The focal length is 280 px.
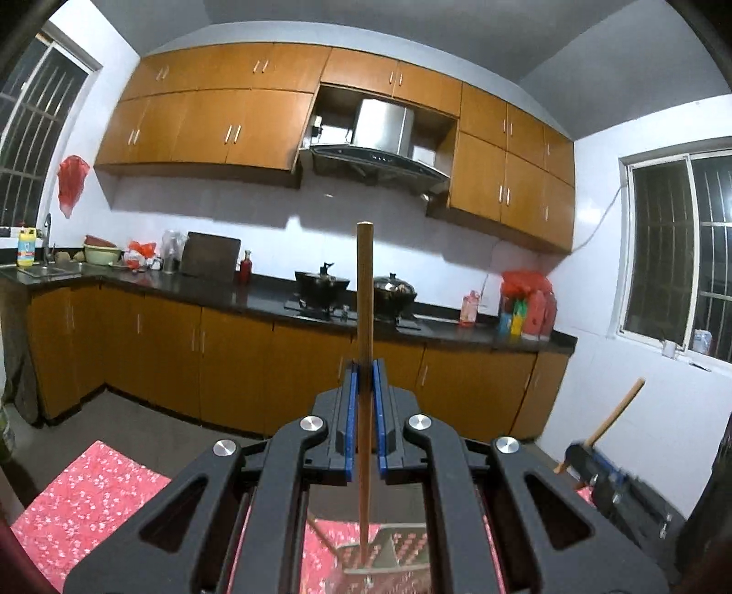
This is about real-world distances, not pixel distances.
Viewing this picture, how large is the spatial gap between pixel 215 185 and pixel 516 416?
2.582 metres

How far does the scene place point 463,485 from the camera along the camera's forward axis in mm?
52

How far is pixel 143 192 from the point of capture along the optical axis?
156.1 centimetres

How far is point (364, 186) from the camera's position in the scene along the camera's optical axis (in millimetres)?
1818

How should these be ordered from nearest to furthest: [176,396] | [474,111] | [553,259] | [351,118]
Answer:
[176,396], [474,111], [351,118], [553,259]

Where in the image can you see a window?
[677,256]

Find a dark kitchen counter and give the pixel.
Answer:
(256,297)

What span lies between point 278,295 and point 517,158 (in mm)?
1821

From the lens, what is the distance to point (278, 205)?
174.9cm

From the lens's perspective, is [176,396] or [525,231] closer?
[176,396]

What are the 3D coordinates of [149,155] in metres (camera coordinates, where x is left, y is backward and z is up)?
(1.359, -1.220, 0.891)

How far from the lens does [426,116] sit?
1.545 m

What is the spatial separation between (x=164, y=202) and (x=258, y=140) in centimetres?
93.9

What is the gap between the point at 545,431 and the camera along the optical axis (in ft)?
5.306

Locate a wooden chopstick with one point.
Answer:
(365, 293)

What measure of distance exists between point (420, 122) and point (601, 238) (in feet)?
4.956

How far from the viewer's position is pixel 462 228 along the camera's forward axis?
76.67 inches

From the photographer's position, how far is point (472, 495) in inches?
1.93

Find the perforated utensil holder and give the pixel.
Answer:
(389, 555)

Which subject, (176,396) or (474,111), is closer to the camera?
(176,396)

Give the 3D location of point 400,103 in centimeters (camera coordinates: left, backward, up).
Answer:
(-22.4, -144.7, 120.6)
